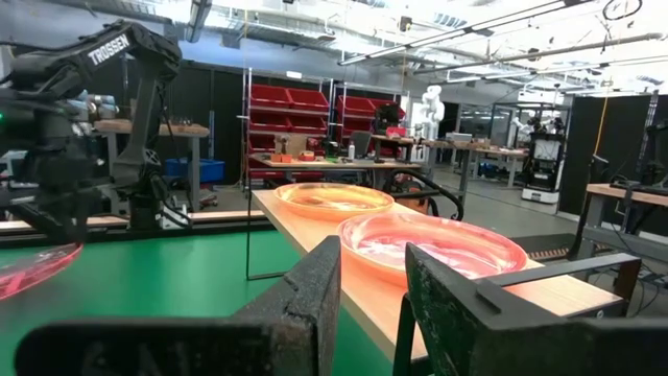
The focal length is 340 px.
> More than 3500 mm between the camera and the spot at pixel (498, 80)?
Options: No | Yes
Yes
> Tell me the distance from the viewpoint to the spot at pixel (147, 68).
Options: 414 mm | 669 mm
669 mm
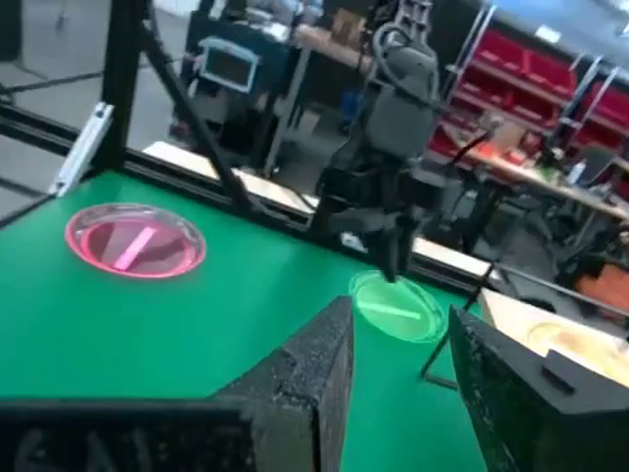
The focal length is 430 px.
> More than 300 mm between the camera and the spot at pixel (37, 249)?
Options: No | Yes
Yes
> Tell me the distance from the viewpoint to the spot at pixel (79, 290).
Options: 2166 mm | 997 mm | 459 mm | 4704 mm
459 mm
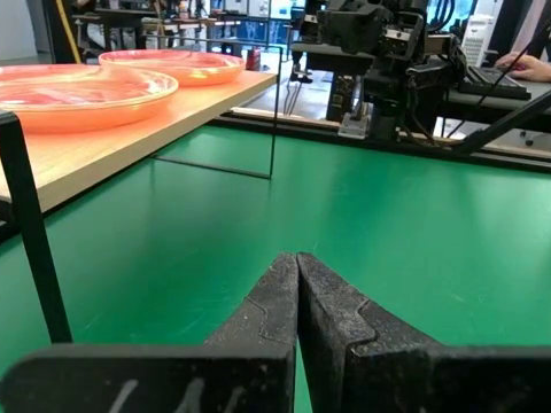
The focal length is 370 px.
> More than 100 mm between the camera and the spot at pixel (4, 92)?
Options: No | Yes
Yes
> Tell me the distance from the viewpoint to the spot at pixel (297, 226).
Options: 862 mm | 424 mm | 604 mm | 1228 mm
424 mm
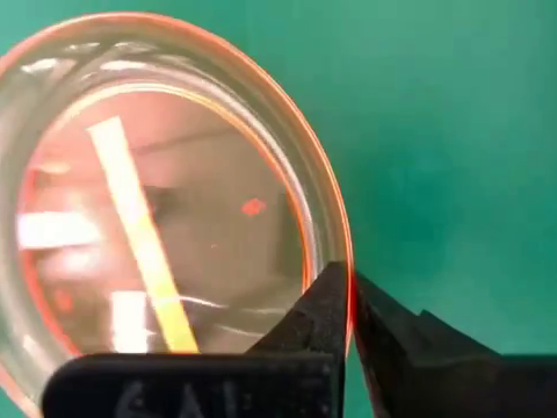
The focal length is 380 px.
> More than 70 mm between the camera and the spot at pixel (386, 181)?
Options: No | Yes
Yes
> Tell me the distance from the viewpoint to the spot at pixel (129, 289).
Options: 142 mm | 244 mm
142 mm
